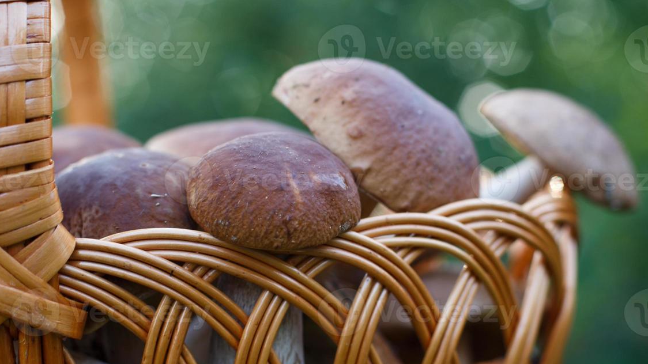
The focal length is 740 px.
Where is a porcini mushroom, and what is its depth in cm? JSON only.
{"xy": [269, 219], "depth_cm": 27.7}
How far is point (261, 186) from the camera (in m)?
0.281
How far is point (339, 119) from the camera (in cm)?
34.9
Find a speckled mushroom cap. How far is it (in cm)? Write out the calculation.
Location: (383, 132)
Opposite edges: (290, 69), (477, 193)
Apparent span = sqrt((477 - 290)^2 + (193 - 69)^2) = 224 px
True span: about 10.7 cm
Depth = focal length * true span / apparent span = 740 * 10.7 / 224 = 35.3 cm
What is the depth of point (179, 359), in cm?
28.1
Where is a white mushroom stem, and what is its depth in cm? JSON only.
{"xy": [282, 351], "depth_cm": 31.9}
